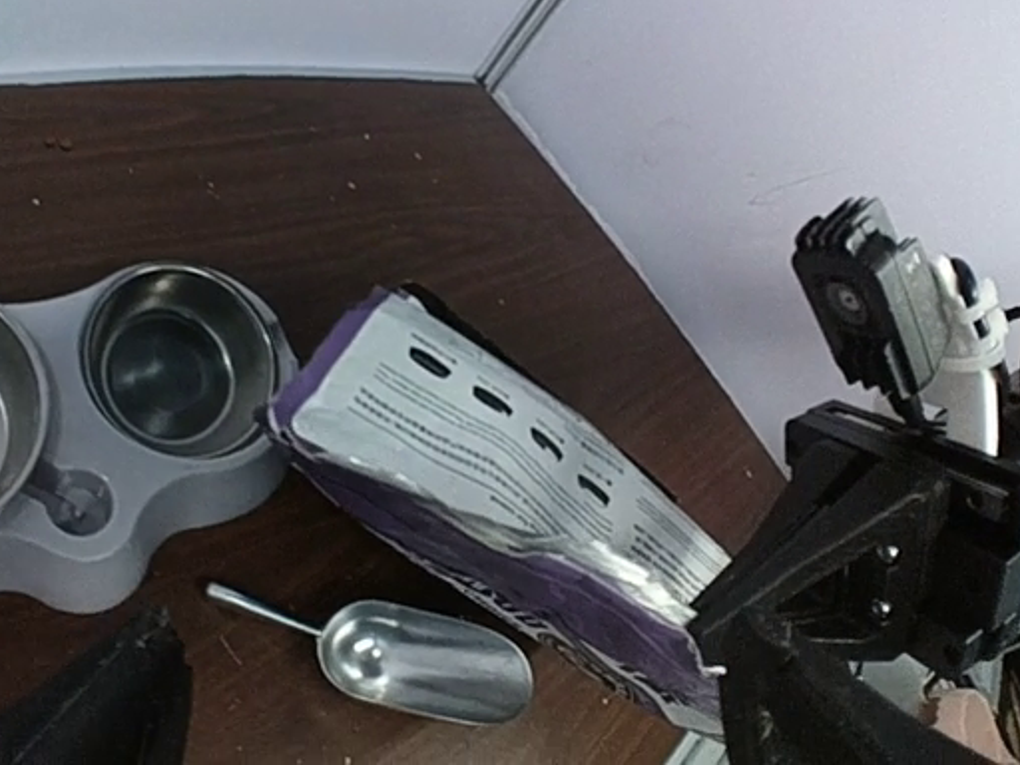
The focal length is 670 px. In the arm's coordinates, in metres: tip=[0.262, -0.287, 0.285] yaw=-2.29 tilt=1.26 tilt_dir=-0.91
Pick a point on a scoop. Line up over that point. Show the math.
Scoop: pixel (403, 662)
Spot straight below the gripper: (173, 752)
Offset right in the image ≈ 0.103 m
Offset up in the image ≈ 0.065 m
Image right, in the arm's axes = (cos(yaw), sin(yaw)) = (cos(-2.29), sin(-2.29)) = (-0.659, -0.752)
Image up, in the arm's axes = (-sin(yaw), cos(yaw)) = (0.752, -0.659)
Move = offset right × image right + offset up × image up = 0.103 × (-0.659, -0.752) + 0.065 × (0.752, -0.659) = (-0.019, -0.120) m
Target = tip + move = (0.262, -0.287) + (-0.019, -0.120) = (0.243, -0.407) m
Distance to move = √((-0.019)² + (-0.120)²) = 0.121 m
Lined up already (within 0.02 m)? 0.121 ≥ 0.02, so no
